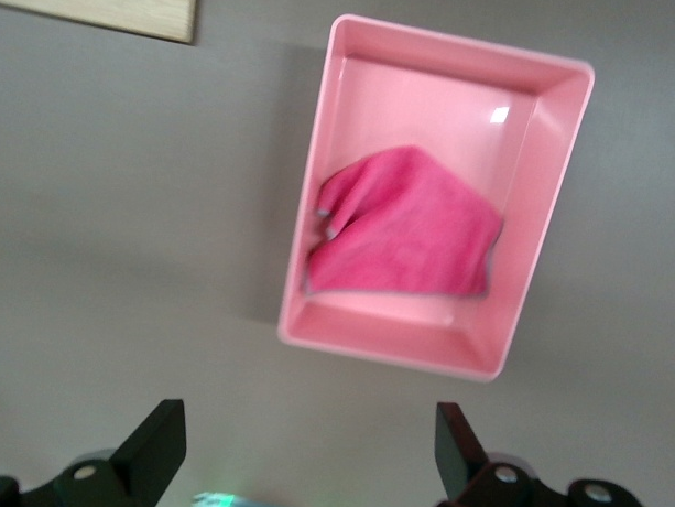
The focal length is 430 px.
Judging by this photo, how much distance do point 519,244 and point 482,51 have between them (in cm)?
19.7

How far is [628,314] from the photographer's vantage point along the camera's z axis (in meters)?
0.528

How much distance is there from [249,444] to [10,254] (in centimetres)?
40.3

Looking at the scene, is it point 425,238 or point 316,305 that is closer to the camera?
point 425,238

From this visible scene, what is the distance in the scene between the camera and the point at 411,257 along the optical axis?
1.689 feet

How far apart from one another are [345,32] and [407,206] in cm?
19.4

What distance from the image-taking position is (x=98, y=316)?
563mm

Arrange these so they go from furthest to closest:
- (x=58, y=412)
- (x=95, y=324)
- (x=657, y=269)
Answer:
1. (x=58, y=412)
2. (x=95, y=324)
3. (x=657, y=269)

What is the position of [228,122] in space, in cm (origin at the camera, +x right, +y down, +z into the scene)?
(-12.6, -15.1, 49.4)

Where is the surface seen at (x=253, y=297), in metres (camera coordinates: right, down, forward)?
(-0.107, 0.056, 0.547)

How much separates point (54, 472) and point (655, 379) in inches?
33.73

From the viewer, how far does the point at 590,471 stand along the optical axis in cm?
58.7

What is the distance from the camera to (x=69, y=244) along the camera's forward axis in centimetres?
53.9

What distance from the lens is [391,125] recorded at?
0.487 metres

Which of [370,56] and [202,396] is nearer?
[370,56]

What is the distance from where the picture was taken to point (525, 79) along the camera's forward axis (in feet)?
1.431

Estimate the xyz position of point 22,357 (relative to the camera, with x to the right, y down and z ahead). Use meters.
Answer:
(-0.432, 0.143, 0.584)

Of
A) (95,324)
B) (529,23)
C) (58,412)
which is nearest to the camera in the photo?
(529,23)

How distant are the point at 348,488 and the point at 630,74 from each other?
2.087 feet

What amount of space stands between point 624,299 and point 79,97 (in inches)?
27.53

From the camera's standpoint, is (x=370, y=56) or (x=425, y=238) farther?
(x=425, y=238)

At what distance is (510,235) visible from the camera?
0.478m

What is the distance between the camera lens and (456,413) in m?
0.137
